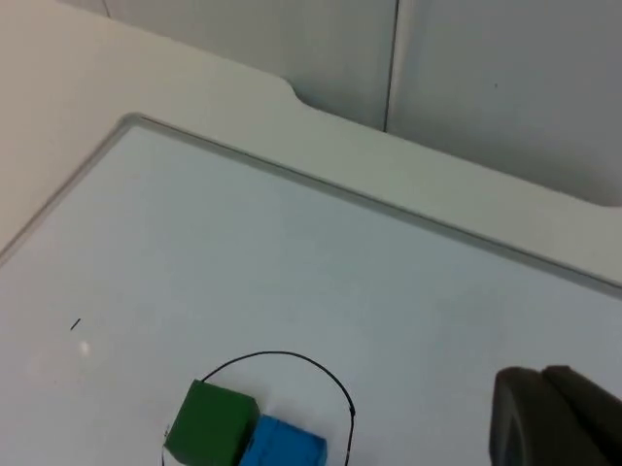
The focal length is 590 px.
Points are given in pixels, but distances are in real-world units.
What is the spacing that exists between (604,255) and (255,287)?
0.319 meters

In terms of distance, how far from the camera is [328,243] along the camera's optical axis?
1.820 ft

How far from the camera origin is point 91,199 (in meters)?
0.596

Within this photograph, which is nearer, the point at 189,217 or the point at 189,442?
the point at 189,442

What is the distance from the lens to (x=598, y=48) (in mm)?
492

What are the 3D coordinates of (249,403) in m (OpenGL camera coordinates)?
(-0.043, -0.109, -0.420)

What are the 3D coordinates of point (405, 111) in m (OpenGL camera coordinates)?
(0.105, 0.152, -0.651)

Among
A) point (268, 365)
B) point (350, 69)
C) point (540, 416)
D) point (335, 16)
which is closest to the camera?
point (540, 416)

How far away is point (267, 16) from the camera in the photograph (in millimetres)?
625

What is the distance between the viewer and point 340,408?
468 mm

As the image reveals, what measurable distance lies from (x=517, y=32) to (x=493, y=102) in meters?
0.084

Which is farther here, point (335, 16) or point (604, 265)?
point (335, 16)

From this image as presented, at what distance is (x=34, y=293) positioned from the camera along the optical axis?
21.18 inches

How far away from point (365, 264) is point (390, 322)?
62 mm

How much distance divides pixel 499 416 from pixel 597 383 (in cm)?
41.1

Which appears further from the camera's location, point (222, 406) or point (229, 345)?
point (229, 345)

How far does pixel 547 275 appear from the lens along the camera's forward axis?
1.731ft

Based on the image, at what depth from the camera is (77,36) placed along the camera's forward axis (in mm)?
740

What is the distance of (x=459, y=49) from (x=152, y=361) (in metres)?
0.393

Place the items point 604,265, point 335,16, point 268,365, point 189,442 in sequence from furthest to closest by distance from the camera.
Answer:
point 335,16
point 604,265
point 268,365
point 189,442

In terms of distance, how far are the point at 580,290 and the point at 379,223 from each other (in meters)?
0.185

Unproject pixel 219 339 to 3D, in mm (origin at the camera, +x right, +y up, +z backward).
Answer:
(-77, -76, -504)

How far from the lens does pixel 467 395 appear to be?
471 millimetres
